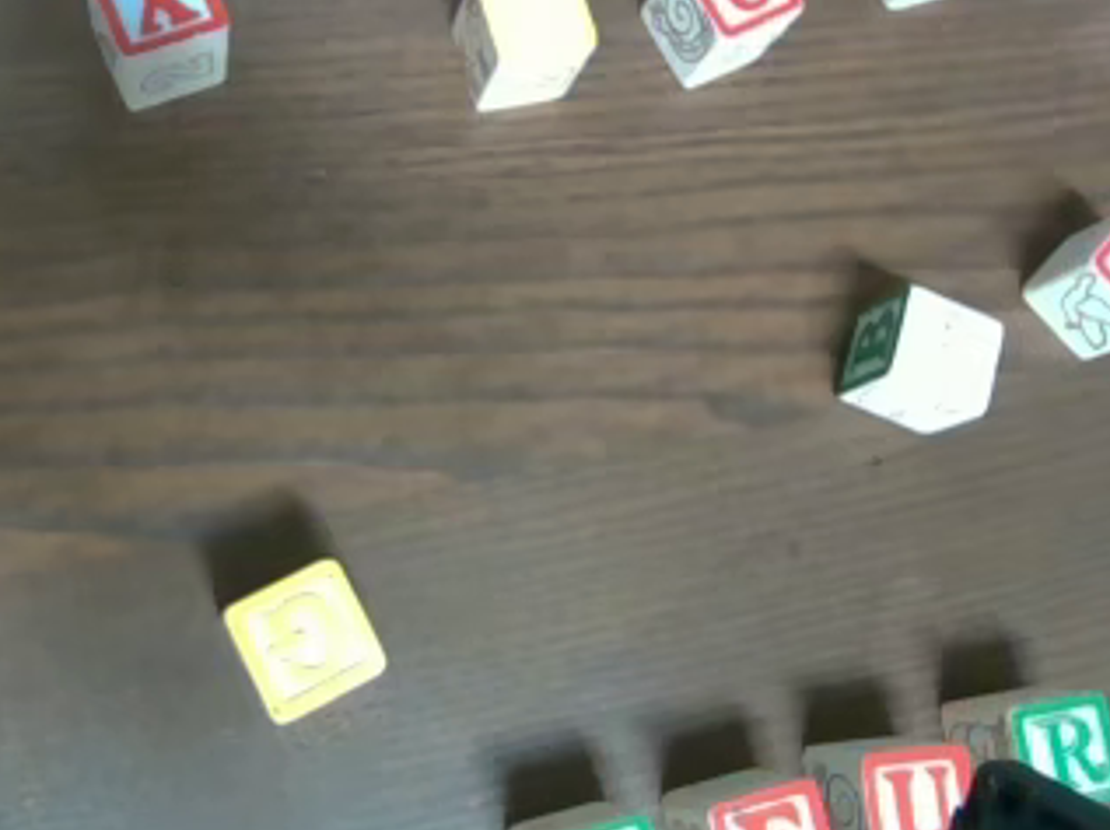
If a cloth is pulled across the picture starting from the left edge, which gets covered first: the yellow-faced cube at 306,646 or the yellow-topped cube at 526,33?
the yellow-faced cube
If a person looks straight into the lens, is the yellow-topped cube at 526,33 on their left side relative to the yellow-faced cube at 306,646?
yes
